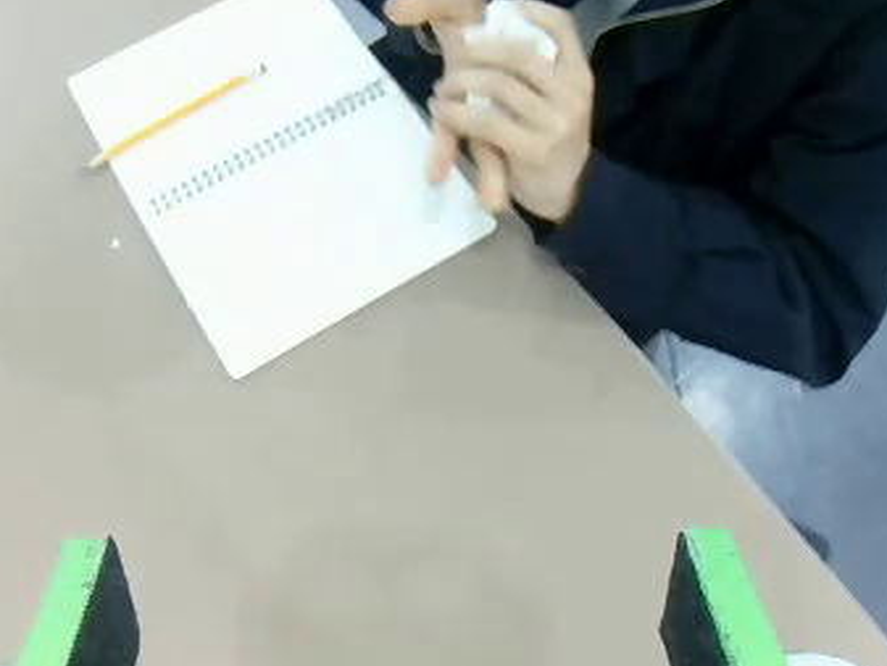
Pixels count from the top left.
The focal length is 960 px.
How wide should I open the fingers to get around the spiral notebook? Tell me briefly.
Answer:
About 208mm, judging by the image.
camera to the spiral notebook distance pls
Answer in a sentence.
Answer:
The depth is 653mm.
